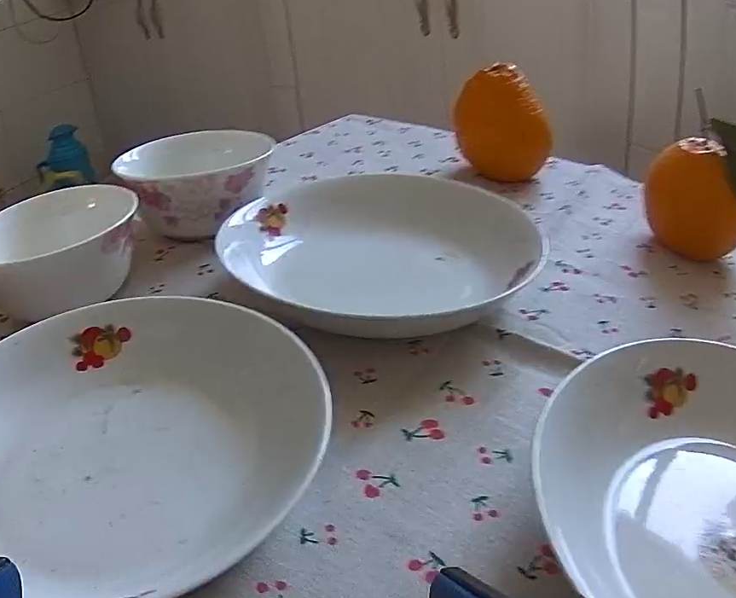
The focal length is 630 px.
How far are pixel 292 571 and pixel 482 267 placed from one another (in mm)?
225

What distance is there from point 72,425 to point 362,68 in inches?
46.66

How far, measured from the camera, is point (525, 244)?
0.353m

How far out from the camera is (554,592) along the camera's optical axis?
0.195 meters

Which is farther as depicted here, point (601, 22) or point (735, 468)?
point (601, 22)

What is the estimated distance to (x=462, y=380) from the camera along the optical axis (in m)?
0.291

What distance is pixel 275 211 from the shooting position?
1.314 feet

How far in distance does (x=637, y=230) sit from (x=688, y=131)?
68.4 cm

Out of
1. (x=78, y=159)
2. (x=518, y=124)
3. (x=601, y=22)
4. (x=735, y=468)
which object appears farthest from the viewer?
(x=78, y=159)

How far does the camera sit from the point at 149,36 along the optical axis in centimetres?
159.2

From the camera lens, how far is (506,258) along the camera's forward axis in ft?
1.179

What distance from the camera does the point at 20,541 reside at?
201mm

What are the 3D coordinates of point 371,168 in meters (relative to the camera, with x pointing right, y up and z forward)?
(0.006, 0.110, 0.533)

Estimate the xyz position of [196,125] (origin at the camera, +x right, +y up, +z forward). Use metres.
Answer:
(-0.451, 0.492, 1.682)

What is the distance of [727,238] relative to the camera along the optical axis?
0.382 metres

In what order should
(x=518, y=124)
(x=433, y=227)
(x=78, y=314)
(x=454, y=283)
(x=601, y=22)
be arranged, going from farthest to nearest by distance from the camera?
1. (x=601, y=22)
2. (x=518, y=124)
3. (x=433, y=227)
4. (x=454, y=283)
5. (x=78, y=314)

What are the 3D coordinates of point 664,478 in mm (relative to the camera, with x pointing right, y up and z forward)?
(125, -66, 234)

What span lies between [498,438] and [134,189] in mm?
272

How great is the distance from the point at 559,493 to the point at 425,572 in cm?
5.3

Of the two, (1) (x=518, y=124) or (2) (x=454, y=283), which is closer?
(2) (x=454, y=283)

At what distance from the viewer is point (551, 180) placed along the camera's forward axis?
1.689 ft

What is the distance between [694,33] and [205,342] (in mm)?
981

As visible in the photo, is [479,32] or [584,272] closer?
[584,272]
